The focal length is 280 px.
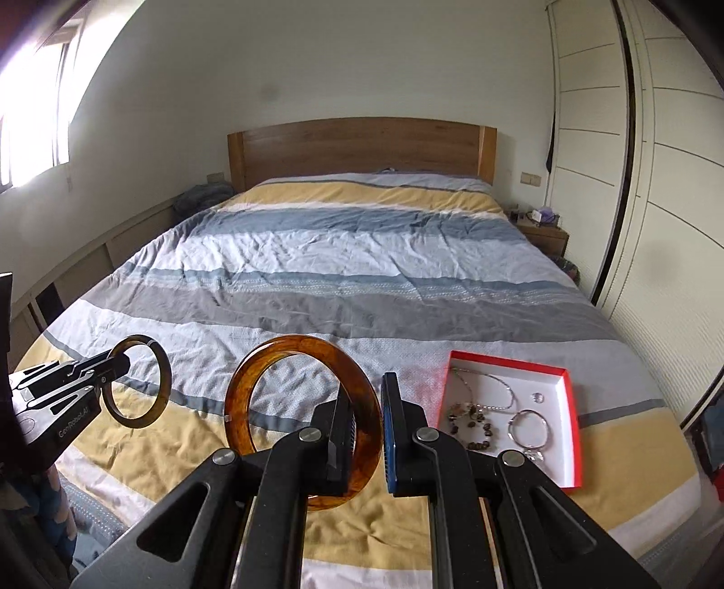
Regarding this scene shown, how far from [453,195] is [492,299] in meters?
0.96

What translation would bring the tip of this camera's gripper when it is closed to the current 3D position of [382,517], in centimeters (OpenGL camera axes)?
(1.4, -19.5, -11.7)

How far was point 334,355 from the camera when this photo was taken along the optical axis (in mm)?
106

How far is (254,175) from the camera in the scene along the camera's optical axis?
5.654ft

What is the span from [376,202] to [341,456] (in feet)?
4.53

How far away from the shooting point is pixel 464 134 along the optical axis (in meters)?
1.48

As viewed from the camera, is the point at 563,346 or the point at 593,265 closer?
the point at 563,346

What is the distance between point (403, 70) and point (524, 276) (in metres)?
1.58

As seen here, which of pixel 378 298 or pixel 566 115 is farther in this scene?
pixel 566 115

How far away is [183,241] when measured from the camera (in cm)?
100.7

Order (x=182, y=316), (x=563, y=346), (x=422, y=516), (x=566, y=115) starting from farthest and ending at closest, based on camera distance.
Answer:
(x=566, y=115), (x=182, y=316), (x=563, y=346), (x=422, y=516)

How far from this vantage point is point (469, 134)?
1475 millimetres

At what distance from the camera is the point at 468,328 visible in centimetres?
51.1

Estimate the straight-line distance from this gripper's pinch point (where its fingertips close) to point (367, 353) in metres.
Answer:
0.34

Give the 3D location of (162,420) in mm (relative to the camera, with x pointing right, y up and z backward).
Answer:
(-324, -174, -323)

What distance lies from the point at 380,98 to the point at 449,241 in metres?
1.25

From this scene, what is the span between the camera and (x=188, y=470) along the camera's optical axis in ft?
0.87

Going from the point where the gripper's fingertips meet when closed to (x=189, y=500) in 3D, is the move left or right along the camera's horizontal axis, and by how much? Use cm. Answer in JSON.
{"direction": "left", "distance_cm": 4.4}

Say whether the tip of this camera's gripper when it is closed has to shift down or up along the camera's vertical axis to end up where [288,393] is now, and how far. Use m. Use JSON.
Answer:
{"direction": "down", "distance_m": 0.091}

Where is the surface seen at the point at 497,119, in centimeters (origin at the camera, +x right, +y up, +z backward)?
(87.2, 128.4, -142.3)

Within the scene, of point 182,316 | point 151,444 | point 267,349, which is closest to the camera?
point 267,349

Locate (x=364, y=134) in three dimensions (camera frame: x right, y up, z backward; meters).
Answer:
(-0.026, 1.118, -1.547)

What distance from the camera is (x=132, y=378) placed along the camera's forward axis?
1.253 ft

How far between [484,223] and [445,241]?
1.226 ft

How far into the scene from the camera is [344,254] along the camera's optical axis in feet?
2.71

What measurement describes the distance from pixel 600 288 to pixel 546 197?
87.6cm
